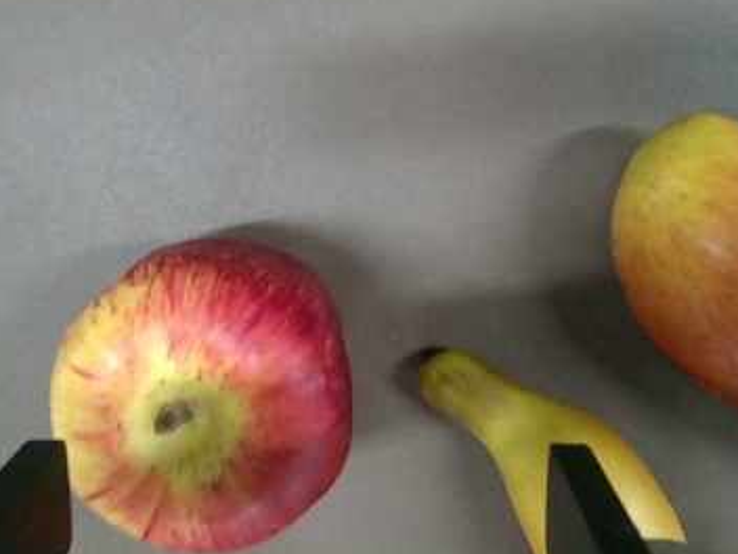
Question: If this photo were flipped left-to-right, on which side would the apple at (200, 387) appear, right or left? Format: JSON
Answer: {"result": "right"}

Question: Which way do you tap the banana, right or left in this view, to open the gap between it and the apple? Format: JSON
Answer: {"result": "right"}

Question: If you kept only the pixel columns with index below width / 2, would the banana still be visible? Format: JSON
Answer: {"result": "no"}

